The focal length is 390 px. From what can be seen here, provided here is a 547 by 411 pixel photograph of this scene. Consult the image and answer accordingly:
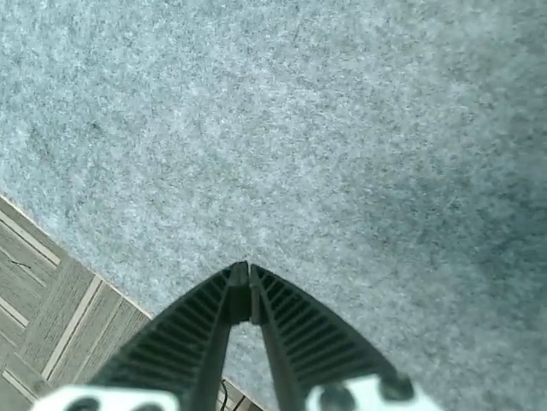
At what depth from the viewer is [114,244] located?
233 millimetres

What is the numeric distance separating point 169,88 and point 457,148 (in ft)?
0.49

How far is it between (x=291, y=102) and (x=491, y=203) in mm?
106

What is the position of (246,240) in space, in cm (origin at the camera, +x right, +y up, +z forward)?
(-1.4, -1.8, 21.1)

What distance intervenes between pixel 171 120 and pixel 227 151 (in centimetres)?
3.7

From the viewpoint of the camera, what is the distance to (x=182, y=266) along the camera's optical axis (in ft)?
0.73

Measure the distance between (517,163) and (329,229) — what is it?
0.09m

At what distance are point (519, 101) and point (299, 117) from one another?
0.322 feet

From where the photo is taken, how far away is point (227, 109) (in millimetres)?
205

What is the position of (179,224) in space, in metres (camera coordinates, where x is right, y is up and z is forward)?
(-0.053, -0.010, 0.221)

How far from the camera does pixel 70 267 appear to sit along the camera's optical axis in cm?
103.2

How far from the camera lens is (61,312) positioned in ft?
3.47

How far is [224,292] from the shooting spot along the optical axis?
0.379 feet

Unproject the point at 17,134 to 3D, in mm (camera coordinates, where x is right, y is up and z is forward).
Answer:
(-159, 45, 242)

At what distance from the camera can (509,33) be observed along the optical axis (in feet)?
0.55

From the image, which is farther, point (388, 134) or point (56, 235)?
point (56, 235)

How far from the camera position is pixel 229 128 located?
0.21 meters

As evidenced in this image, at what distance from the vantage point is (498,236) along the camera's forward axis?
17.8 centimetres

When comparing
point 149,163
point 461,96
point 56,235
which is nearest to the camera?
point 461,96

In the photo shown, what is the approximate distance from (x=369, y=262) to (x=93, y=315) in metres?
1.02

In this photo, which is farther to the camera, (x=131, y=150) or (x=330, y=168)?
(x=131, y=150)

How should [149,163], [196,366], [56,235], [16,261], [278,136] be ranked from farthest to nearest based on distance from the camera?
[16,261] → [56,235] → [149,163] → [278,136] → [196,366]

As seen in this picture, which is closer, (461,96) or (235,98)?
(461,96)
